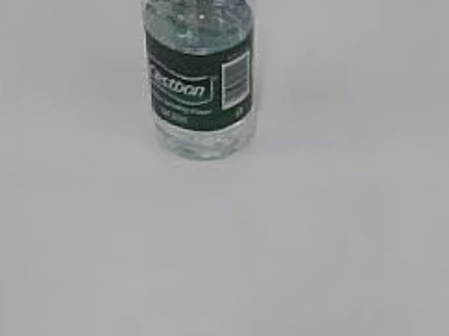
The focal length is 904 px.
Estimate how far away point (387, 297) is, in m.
0.465
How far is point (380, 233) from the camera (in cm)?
49.5
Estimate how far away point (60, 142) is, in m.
0.516
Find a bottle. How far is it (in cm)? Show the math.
Pixel: (200, 20)
Endpoints: (141, 3), (254, 1)
Span in pixels = √((254 - 141)² + (3 - 1)²) = 113 px
Actual span ≈ 5.5 cm
Depth = focal length × actual span / span in pixels = 904 × 5.5 / 113 = 44.0 cm
